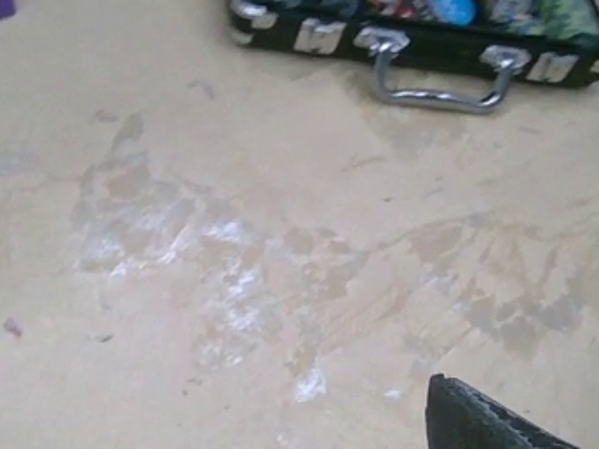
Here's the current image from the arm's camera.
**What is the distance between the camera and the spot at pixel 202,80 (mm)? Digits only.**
497

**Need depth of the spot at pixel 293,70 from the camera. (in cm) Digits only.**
52.8

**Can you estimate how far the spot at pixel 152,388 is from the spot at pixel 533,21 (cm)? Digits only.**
38.5

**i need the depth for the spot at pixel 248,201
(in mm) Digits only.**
454

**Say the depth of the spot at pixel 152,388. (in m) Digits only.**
0.372

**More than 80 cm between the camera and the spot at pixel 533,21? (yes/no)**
no

